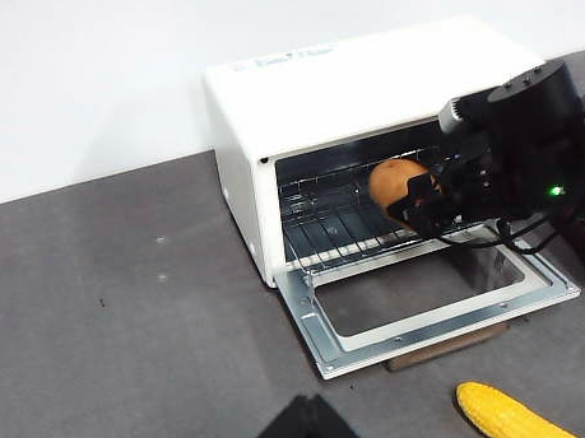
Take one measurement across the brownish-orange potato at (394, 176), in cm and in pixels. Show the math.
Physical span: about 6.0 cm
Edge pixels: (373, 200), (409, 160)
Apparent span = sqrt((409 - 373)^2 + (200 - 160)^2) = 54 px
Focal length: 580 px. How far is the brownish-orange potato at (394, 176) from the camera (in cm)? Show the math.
Depth = focal length * physical span / apparent span = 580 * 6.0 / 54 = 64.4 cm
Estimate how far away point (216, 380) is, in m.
0.61
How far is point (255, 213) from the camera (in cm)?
59.9
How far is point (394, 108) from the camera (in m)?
0.57
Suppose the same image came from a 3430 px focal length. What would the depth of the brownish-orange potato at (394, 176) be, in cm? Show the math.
Depth = focal length * physical span / apparent span = 3430 * 6.0 / 54 = 381.1 cm
